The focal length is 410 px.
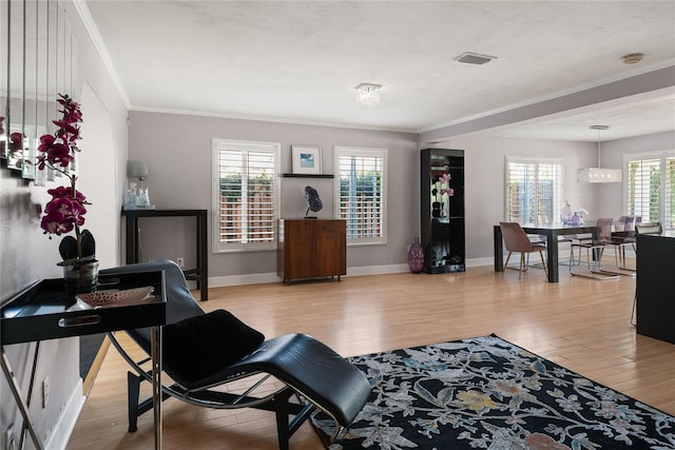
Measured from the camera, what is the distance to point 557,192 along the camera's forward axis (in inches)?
332

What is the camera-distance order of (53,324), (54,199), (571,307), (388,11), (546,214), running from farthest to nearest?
1. (546,214)
2. (571,307)
3. (388,11)
4. (54,199)
5. (53,324)

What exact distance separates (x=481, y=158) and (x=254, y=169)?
4241mm

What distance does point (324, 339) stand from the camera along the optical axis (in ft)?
11.7

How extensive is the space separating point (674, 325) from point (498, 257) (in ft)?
11.9

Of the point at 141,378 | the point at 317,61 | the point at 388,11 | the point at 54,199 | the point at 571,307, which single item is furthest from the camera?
the point at 571,307

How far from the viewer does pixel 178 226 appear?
18.4 feet

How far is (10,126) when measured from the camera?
1.43 metres

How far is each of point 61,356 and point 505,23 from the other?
3419 millimetres

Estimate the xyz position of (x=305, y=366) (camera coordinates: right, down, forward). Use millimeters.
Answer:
(-162, 713, 2086)

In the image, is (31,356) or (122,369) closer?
(31,356)

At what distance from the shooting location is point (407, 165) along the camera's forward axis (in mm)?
7086

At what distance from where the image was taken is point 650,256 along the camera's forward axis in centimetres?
363

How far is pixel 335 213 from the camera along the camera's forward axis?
6551 mm

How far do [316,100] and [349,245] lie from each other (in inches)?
98.6

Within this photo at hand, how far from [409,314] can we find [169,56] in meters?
3.37

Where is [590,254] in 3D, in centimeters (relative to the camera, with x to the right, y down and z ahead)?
(532, 62, 870)

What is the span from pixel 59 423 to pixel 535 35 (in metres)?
3.88

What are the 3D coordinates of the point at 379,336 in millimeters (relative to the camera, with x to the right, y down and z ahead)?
(369, 991, 3664)

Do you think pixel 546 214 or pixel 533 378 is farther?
pixel 546 214

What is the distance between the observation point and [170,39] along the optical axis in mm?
3217

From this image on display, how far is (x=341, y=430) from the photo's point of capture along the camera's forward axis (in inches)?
83.7

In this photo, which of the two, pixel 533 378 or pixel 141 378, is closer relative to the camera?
pixel 141 378
